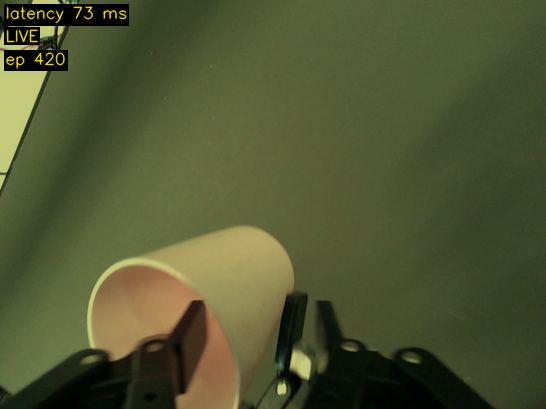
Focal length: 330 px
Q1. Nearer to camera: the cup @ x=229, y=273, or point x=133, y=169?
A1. cup @ x=229, y=273

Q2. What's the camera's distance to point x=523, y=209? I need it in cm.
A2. 50.0

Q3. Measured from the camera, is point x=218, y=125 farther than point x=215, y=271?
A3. yes

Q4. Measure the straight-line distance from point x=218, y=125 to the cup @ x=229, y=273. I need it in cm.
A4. 44.5

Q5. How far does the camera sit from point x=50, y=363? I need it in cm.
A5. 87.5

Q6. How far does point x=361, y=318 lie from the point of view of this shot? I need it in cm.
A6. 62.1

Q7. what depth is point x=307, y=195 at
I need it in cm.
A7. 56.7

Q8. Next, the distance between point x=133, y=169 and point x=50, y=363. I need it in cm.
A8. 64.5

